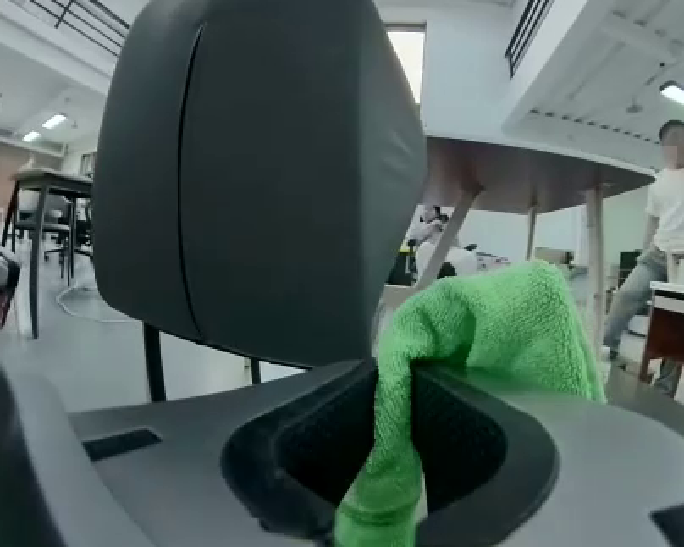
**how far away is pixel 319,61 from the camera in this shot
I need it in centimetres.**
Depth: 17.2cm.

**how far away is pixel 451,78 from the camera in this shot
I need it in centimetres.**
Depth: 286.0cm.

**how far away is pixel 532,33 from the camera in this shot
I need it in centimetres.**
Depth: 167.1cm.

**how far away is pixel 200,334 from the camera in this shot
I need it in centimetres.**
Depth: 27.9cm.

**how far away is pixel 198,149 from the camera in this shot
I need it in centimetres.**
Depth: 21.5cm.

